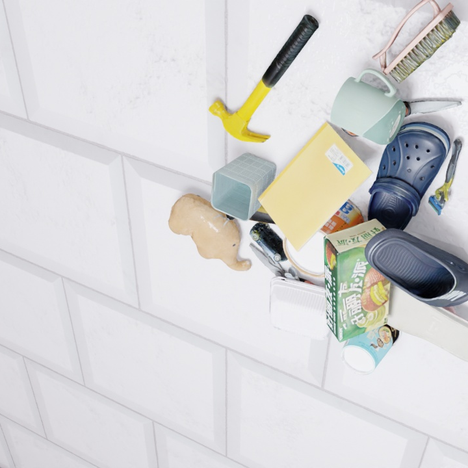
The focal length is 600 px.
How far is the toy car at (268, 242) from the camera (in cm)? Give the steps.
Endpoints: (253, 225), (286, 260)
Real size ≈ 10.4 cm
Size in the image = √((286 - 253)² + (260 - 225)²) = 48 px
Depth = focal length × real size / size in the image = 600 × 10.4 / 48 = 130.0 cm
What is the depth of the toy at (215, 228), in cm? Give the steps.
Endpoints: (173, 204), (251, 264)
Real size ≈ 22.3 cm
Size in the image = √((251 - 173)² + (264 - 204)²) = 98 px
Depth = focal length × real size / size in the image = 600 × 22.3 / 98 = 136.5 cm
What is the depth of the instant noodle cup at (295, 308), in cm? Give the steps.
Endpoints: (299, 280), (299, 335)
Real size ≈ 12.1 cm
Size in the image = 335 - 280 = 55 px
Depth = focal length × real size / size in the image = 600 × 12.1 / 55 = 132.0 cm
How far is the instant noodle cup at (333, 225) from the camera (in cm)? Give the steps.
Endpoints: (289, 262), (364, 218)
Real size ≈ 17.4 cm
Size in the image = √((364 - 289)² + (262 - 218)²) = 87 px
Depth = focal length × real size / size in the image = 600 × 17.4 / 87 = 120.0 cm
